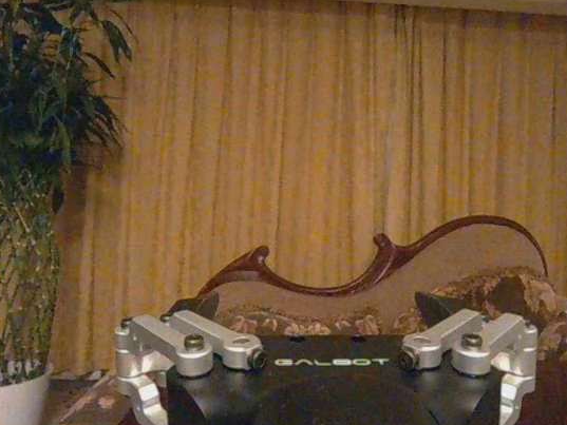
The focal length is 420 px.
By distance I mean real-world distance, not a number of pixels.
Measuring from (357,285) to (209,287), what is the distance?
68.4 centimetres

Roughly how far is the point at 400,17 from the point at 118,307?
2414 millimetres

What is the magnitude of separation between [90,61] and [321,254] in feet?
5.788

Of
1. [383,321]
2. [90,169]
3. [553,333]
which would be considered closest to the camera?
[553,333]

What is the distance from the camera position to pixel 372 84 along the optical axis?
246.7 cm

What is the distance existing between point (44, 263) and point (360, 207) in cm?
164.1

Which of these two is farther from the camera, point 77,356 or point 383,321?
point 77,356

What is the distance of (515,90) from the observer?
250.3 cm

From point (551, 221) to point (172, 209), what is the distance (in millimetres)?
2311

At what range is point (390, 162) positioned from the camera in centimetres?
246.3

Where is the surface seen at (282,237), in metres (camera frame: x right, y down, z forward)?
(-0.004, 0.149, 2.475)

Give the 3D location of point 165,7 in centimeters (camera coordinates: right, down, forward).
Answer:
(-70.1, -121.8, 245.3)

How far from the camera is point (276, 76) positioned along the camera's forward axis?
96.95 inches

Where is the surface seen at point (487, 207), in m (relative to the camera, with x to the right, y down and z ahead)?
(1.247, -0.033, 2.494)

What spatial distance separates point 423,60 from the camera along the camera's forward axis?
2493mm

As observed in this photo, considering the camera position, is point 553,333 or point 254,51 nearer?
point 553,333

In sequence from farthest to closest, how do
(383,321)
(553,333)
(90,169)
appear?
(90,169)
(383,321)
(553,333)

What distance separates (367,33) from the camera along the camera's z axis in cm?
246.8

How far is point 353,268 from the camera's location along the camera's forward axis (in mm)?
2475

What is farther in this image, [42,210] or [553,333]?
[42,210]

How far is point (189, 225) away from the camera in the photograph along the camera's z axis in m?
2.474

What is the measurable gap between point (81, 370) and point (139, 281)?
0.614 meters

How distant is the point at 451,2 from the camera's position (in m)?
2.373
